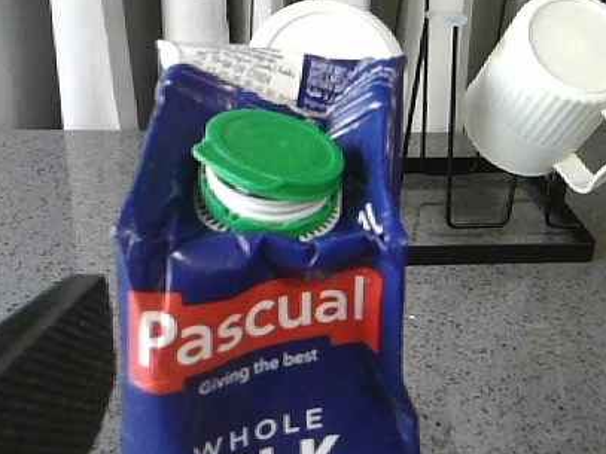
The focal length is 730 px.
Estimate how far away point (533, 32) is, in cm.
40.8
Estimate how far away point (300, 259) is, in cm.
14.8
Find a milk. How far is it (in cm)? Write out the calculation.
Location: (270, 384)
Edge pixels: (118, 293), (402, 287)
Apparent size = sqrt((402 - 118)^2 + (293 - 287)^2) = 284 px
Actual size: about 5.5 cm
Distance from the camera = focal length * actual size / apparent size = 730 * 5.5 / 284 = 14.1 cm
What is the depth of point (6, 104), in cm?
60.4
